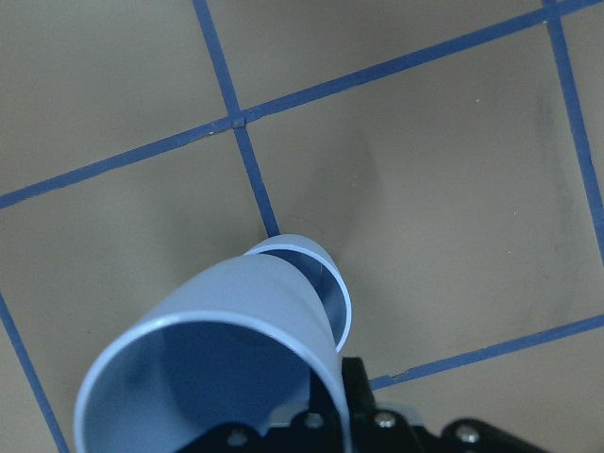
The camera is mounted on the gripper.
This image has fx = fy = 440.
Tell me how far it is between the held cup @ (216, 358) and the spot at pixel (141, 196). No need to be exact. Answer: The distance is about 19 centimetres.
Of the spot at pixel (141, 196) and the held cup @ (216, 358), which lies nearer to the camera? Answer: The closer one is the held cup @ (216, 358).
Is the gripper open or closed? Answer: It looks closed on the rim of a cup.
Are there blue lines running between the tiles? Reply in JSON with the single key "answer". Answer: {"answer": "yes"}
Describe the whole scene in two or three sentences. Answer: A camera looks down at a greyish tiled surface with blue lines between the tiles. A pale blue cup is close to the camera at the gripper, partly covering another pale blue cup beyond it. Dark gripper parts with metal screws show along the bottom edge.
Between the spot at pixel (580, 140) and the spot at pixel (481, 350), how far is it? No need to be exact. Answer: Approximately 18 centimetres.
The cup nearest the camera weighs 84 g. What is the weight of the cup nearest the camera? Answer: 84 g
